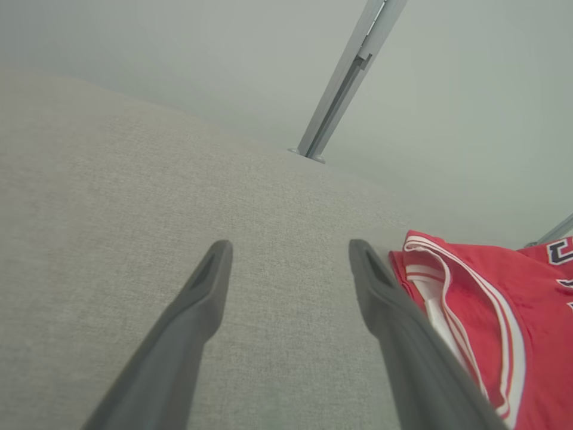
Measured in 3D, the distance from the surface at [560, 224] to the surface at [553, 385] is 118.7 cm.
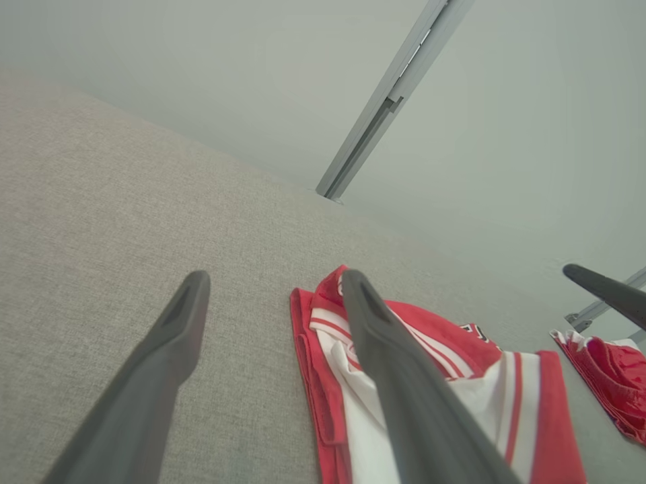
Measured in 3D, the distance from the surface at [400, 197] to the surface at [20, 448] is 85.8 cm.
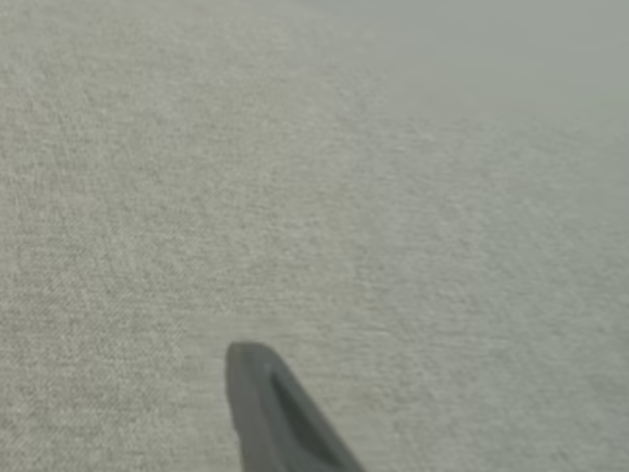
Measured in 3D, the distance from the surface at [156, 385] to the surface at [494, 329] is 12.1 cm.
